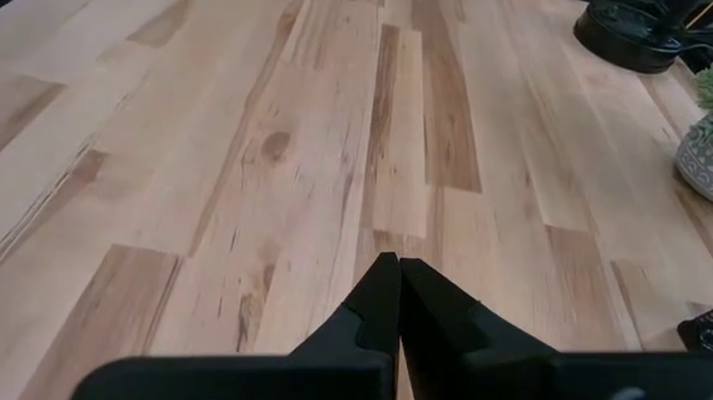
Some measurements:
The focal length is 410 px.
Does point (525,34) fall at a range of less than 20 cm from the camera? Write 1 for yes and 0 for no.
0
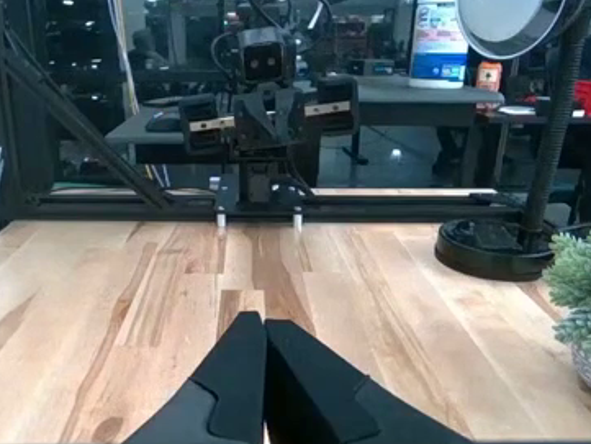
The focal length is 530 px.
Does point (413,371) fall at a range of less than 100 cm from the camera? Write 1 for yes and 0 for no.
1
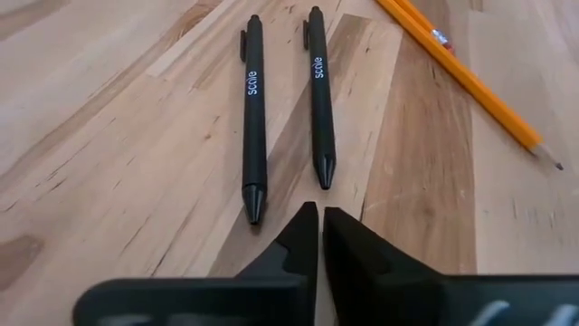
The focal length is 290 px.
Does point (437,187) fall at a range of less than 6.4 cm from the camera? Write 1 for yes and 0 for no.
0
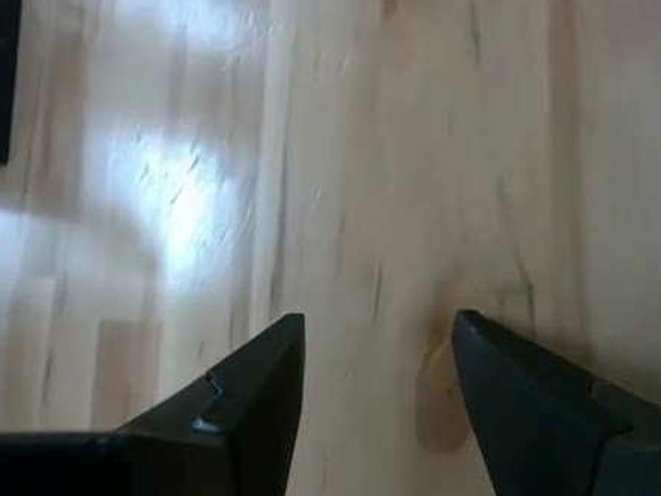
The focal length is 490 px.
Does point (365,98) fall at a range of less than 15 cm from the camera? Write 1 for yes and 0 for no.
1
